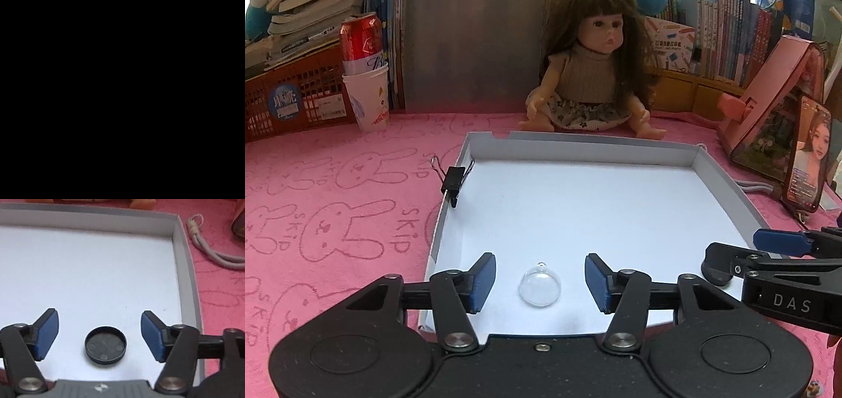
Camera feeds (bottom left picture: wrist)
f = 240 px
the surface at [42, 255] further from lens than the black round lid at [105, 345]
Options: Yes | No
Yes
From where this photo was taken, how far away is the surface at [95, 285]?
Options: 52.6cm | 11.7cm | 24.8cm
24.8cm
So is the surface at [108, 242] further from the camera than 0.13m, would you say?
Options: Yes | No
Yes
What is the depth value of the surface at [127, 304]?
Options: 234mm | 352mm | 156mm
234mm
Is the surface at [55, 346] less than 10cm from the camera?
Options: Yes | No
No
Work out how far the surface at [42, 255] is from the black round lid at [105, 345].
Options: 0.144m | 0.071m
0.144m
